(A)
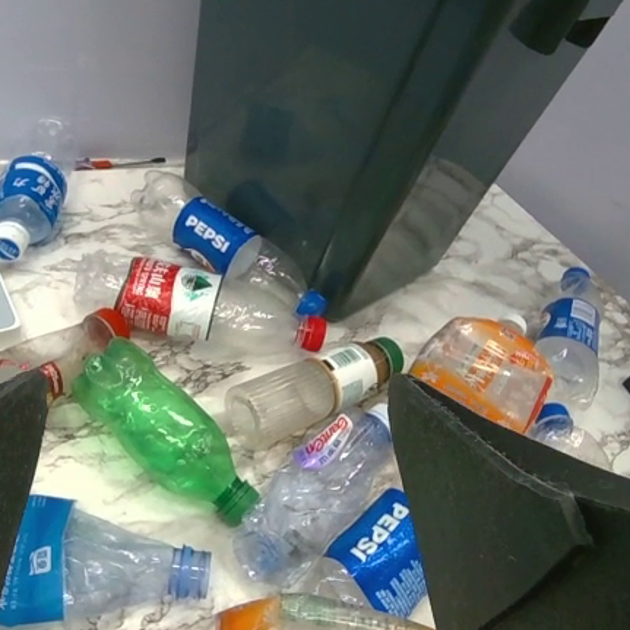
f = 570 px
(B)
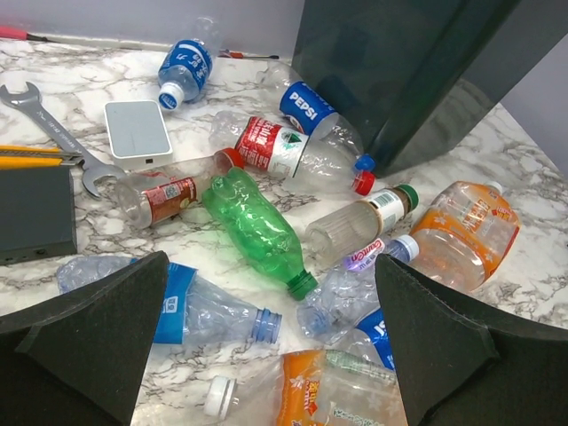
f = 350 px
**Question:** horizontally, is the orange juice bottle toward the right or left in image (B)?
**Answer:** right

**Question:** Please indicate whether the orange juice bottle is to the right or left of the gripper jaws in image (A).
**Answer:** right

